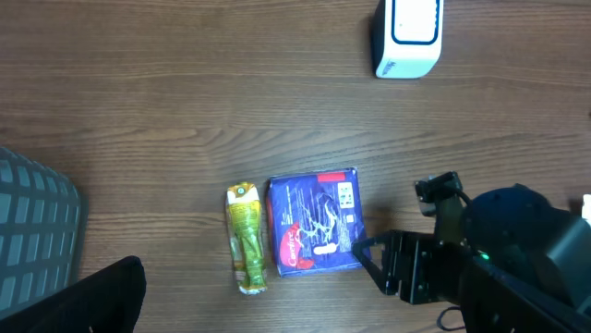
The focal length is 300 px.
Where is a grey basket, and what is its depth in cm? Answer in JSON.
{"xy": [43, 204], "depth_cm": 31.2}
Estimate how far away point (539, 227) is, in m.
0.190
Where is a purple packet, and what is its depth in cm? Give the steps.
Position in the image: (317, 228)
Opposite edges: (310, 173), (322, 271)
Apparent size = √((322 - 310)² + (271 - 173)²) = 99 px
Real size ≈ 12.3 cm
Depth = focal length · real size / apparent size = 300 · 12.3 / 99 = 37.3 cm
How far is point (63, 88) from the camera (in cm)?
43.9
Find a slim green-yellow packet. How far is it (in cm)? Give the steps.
Position in the image: (243, 203)
Opposite edges: (241, 183), (250, 293)
Apparent size = √((250 - 241)² + (293 - 183)²) = 110 px
Real size ≈ 13.5 cm
Depth = focal length · real size / apparent size = 300 · 13.5 / 110 = 36.8 cm
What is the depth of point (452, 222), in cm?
29.5
